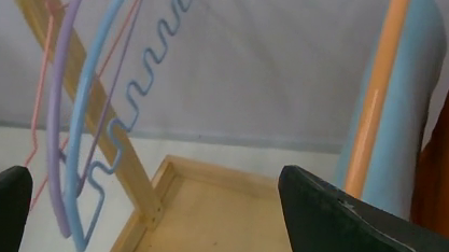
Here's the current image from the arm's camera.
For alignment with the trousers at x=415, y=101, the direction of travel is right.
Looking down the gripper's axis, the fingertips are behind the trousers at x=415, y=101 by sixteen centimetres.
